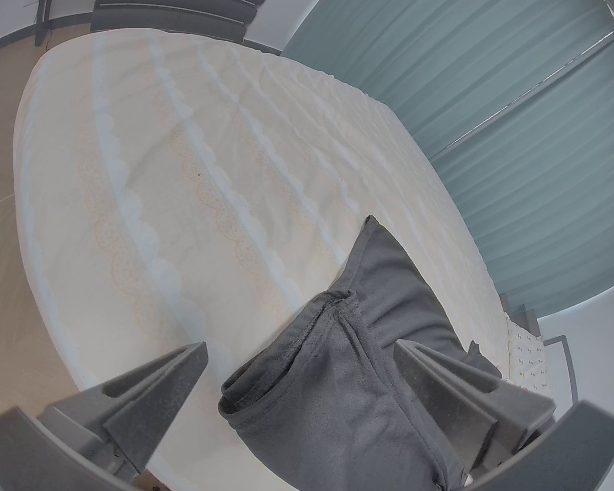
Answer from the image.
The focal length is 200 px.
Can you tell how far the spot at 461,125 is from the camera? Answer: 42.2 in
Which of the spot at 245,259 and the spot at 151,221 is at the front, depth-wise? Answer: The spot at 151,221
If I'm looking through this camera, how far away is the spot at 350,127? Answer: 16.1 in
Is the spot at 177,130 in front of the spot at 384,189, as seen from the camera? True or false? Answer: True
